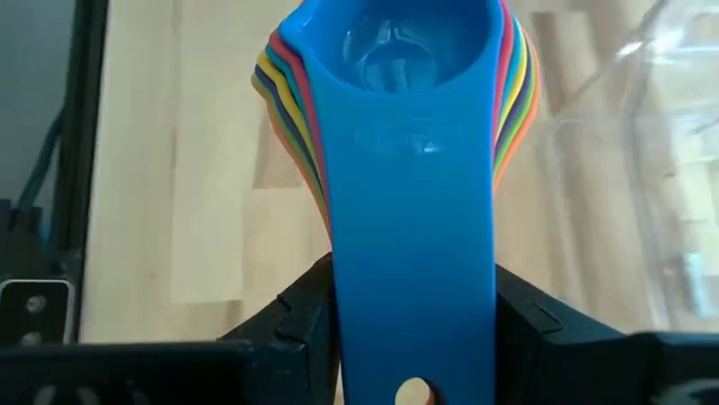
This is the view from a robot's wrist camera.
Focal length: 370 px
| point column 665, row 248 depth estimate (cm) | 24.8 |
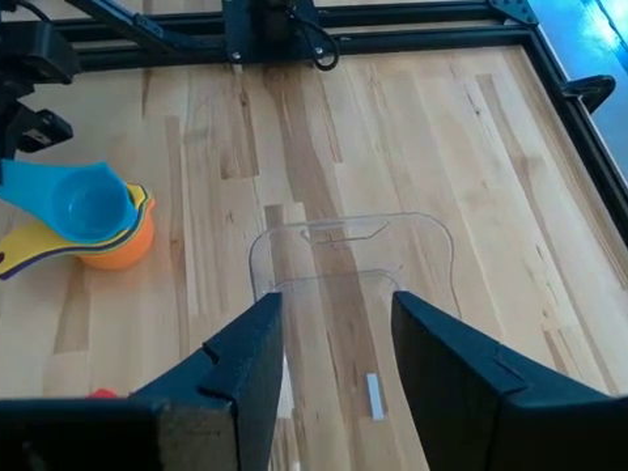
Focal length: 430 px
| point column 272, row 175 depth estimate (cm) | 49.1 |
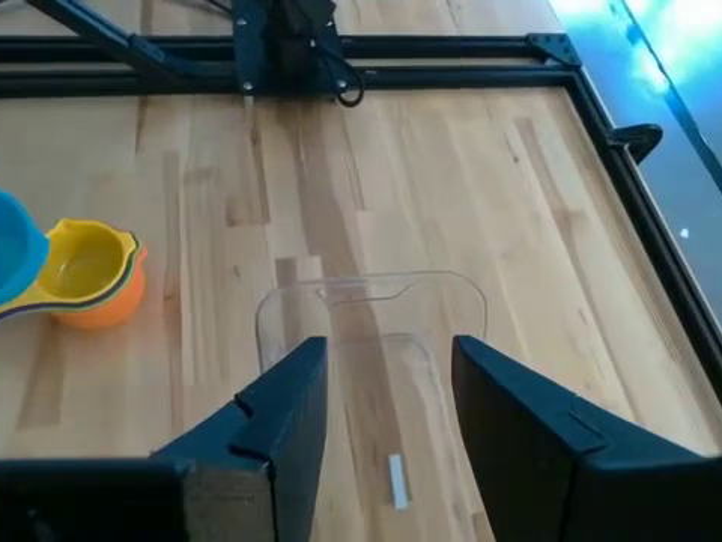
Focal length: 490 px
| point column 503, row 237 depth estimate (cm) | 52.9 |
